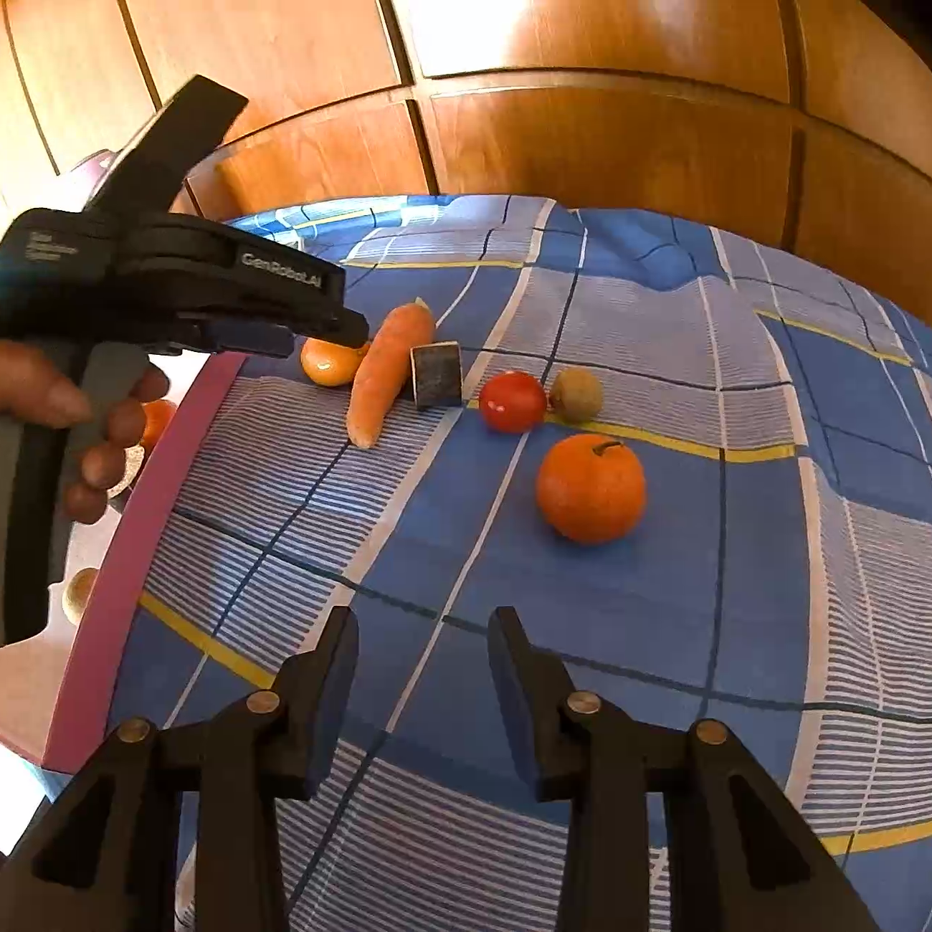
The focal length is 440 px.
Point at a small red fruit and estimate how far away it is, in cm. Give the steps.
Pixel: (512, 399)
Edges: (499, 375), (527, 431)
Apparent size = √((527 - 499)² + (431 - 375)²) = 63 px
Real size ≈ 2.8 cm
Depth = focal length · real size / apparent size = 440 · 2.8 / 63 = 19.6 cm
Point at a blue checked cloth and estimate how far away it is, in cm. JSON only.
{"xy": [744, 555], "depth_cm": 13.4}
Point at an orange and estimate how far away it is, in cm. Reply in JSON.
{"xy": [588, 480], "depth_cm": 13.7}
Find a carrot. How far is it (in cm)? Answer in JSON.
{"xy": [409, 325], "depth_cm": 22.8}
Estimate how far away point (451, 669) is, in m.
0.135
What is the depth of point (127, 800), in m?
0.045
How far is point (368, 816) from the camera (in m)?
0.108
